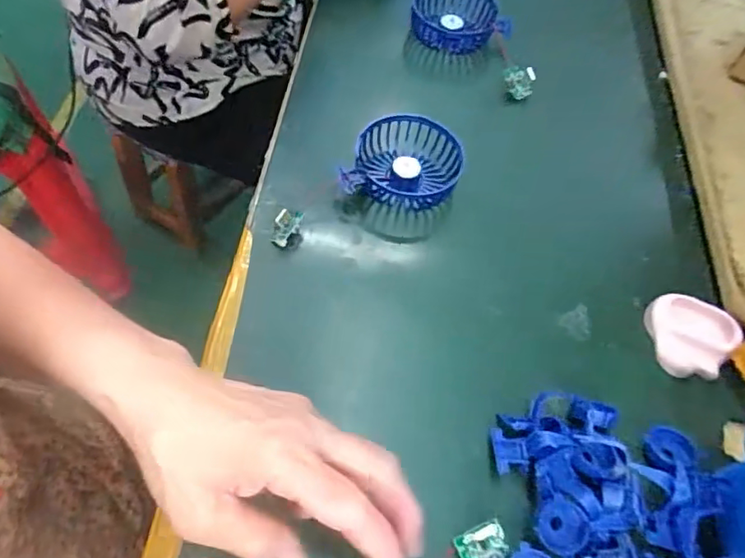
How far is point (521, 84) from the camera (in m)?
0.546
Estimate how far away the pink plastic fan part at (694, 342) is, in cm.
41.5
